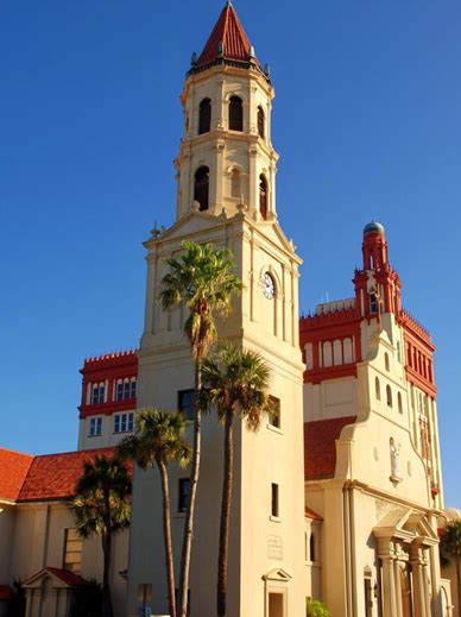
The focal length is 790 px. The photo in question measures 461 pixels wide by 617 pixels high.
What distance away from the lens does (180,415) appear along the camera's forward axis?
30.3 meters

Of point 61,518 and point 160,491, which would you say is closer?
point 160,491

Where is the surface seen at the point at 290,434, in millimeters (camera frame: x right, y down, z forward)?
(2626, 5516, 34580)

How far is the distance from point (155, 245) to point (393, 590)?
68.1 feet

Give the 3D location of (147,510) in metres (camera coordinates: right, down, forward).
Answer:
(-3.40, 8.31, 32.35)

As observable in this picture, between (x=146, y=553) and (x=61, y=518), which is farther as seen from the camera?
(x=61, y=518)

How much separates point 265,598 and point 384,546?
37.3 ft

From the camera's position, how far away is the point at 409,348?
7727 cm

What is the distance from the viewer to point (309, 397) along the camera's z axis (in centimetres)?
6721

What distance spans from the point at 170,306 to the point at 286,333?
7.40m

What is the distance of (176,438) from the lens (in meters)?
29.5

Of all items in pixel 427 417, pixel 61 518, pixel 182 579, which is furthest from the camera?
pixel 427 417

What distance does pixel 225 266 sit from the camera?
103 ft

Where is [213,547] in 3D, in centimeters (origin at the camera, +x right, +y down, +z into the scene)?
(-66, 916, 3019)

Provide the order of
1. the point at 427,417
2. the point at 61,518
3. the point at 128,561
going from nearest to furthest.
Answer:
the point at 128,561, the point at 61,518, the point at 427,417

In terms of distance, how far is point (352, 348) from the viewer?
67129 millimetres

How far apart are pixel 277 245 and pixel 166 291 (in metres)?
7.91

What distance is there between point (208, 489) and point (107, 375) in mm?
49004

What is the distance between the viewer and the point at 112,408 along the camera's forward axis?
76.6 m

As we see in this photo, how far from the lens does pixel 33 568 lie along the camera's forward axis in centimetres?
3937

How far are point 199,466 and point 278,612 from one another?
7015mm

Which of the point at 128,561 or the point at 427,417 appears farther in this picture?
the point at 427,417

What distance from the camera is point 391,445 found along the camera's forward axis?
44.6m
